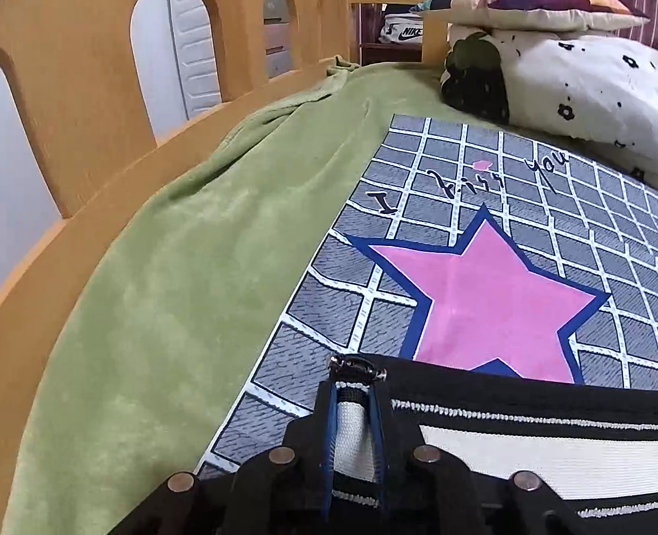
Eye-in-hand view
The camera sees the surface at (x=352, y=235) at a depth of 8.7 inches.
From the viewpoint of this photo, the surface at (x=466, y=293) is 7.1 inches away.
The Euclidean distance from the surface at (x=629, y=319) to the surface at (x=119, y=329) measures 13.4 inches.
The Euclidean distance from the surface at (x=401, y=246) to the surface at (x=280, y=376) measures 4.6 inches.
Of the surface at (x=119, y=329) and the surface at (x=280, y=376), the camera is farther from the surface at (x=119, y=329).
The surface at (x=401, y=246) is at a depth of 8.3 inches.
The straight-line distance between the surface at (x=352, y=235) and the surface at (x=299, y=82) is 17.4 inches.
